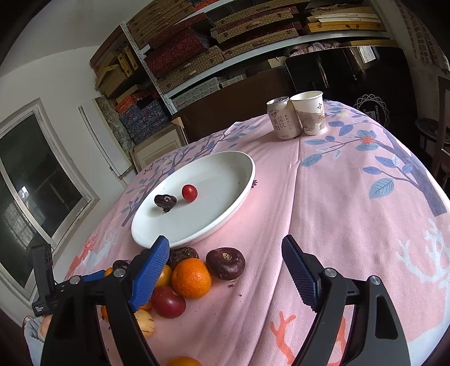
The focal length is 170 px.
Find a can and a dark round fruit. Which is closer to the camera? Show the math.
Can: pixel (281, 117), depth ~ 33.2 cm
Dark round fruit: pixel (225, 262), depth ~ 16.4 cm
Compare the depths: 16.4 < 33.2
Closer: dark round fruit
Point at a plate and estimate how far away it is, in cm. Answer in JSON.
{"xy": [225, 219], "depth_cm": 21.7}
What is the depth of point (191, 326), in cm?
14.0
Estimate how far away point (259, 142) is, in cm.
41.2
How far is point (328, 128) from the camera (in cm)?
30.3
